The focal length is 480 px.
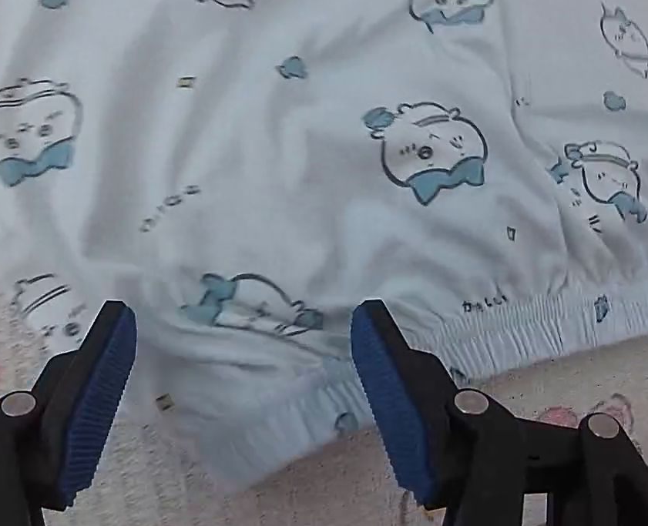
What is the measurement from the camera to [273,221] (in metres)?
0.13

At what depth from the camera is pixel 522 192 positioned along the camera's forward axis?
14.8cm

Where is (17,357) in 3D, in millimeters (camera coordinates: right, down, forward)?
(-97, 35, 129)

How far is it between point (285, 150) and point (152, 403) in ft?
0.27

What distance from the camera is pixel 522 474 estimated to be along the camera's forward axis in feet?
0.22

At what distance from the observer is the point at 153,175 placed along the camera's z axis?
0.445 ft

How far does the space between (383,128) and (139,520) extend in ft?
0.48

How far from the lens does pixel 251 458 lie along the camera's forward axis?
124 millimetres

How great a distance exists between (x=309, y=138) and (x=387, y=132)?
0.03 m

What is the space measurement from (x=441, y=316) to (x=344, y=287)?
3.3 centimetres

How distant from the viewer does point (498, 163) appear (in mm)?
149

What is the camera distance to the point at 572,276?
14.8 centimetres

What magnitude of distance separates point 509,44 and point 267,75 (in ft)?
0.32

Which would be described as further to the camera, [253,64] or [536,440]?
[253,64]

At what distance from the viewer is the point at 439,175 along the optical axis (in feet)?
0.48

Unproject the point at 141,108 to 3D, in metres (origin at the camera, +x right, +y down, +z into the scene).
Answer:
(-0.058, -0.049, 0.138)

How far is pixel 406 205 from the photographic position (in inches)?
5.60

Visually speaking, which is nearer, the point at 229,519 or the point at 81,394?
the point at 81,394

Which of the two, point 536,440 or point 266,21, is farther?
point 266,21

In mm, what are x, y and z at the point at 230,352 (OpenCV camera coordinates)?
(-25, 25, 128)

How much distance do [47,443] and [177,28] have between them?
5.36 inches
